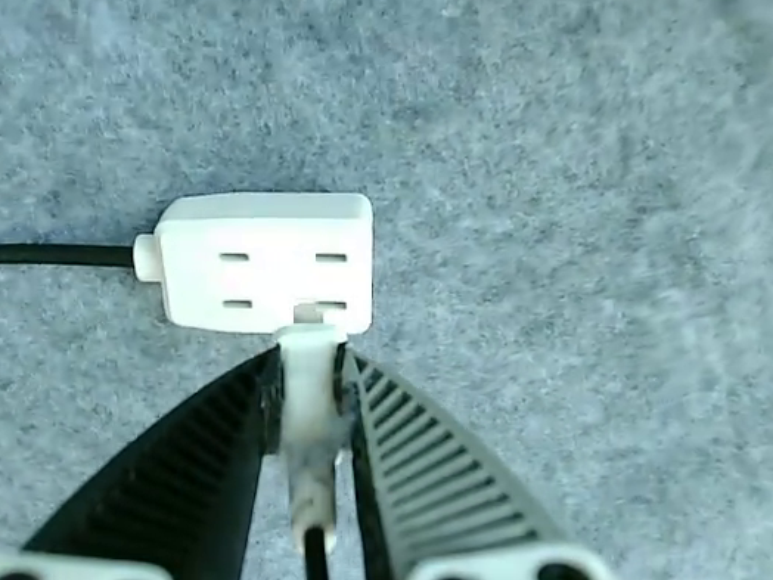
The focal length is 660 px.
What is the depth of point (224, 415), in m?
0.110
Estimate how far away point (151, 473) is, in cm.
9.4
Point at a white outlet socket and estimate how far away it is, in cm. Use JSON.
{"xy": [267, 259], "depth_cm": 15.2}
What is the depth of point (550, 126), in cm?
15.8
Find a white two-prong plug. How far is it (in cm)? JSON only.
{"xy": [312, 387], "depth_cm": 12.9}
